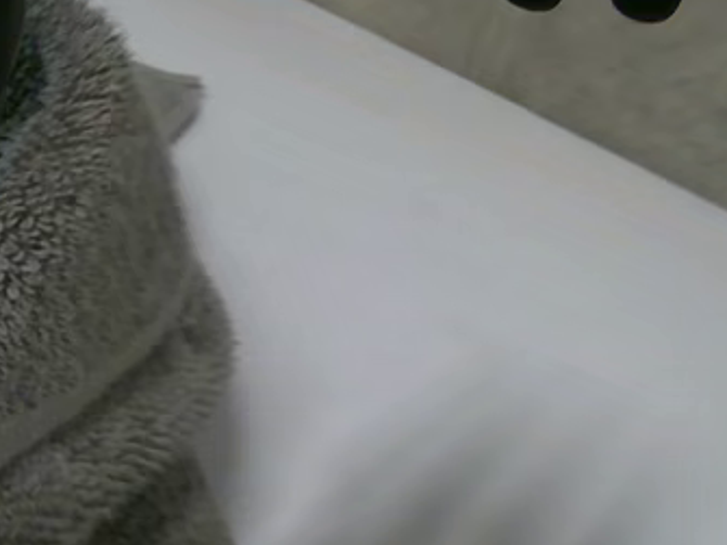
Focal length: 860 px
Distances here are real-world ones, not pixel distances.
Q: Distance between the point at <241, 300> and the point at <246, 131> please
A: 17.2 cm.
Q: What is the true 3D distance from the point at <315, 153> to the point at <632, 187>?
A: 24.7 cm.
Q: What distance is the point at <341, 279> from the camera at?
A: 38.3 cm.
Q: Ranking the point at <632, 187> and the point at <246, 131> by distance from the camera, which comes out farther?
A: The point at <632, 187>.
